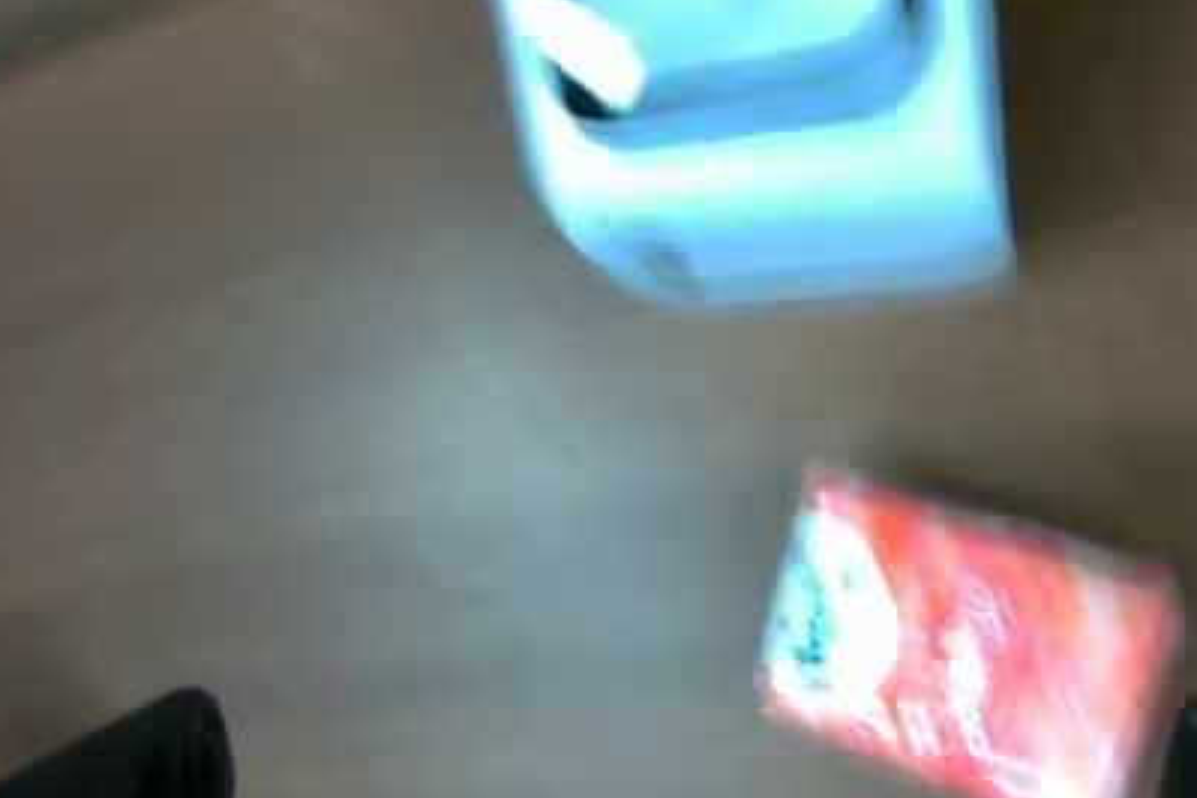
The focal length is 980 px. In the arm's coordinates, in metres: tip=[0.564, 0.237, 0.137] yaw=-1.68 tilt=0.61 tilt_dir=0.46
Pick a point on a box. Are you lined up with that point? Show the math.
Box: at (976, 655)
Where the gripper would land if lowered vertically: (892, 588)
Gap right in the image ~ 0.016 m
Gap up in the image ~ -0.012 m
Image right, in the arm's axes = (cos(yaw), sin(yaw)) = (cos(-1.68), sin(-1.68)) = (-0.109, -0.994)
Image up, in the arm's axes = (-sin(yaw), cos(yaw)) = (0.994, -0.109)
Move = gap right * image right + gap up * image up = 0.016 * (-0.109, -0.994) + (-0.012) * (0.994, -0.109) = (-0.014, -0.015) m
Goal = tip + move = (0.564, 0.237) + (-0.014, -0.015) = (0.550, 0.222) m
Distance to move = sqrt((-0.014)**2 + (-0.015)**2) = 0.021 m
Lined up (within 0.02 m)? 0.021 >= 0.02, so no
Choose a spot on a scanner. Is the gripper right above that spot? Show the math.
Scanner: at (736, 82)
Where the gripper would land if lowered vertically: (892, 588)
Gap right in the image ~ -0.022 m
Gap up in the image ~ 0.097 m
Image right, in the arm's axes = (cos(yaw), sin(yaw)) = (cos(-1.68), sin(-1.68)) = (-0.109, -0.994)
Image up, in the arm's axes = (-sin(yaw), cos(yaw)) = (0.994, -0.109)
Move = gap right * image right + gap up * image up = -0.022 * (-0.109, -0.994) + 0.097 * (0.994, -0.109) = (0.099, 0.011) m
Goal = tip + move = (0.564, 0.237) + (0.099, 0.011) = (0.663, 0.248) m
Distance to move = sqrt(0.099**2 + 0.011**2) = 0.100 m
Lined up (within 0.02 m)? 0.100 >= 0.02, so no
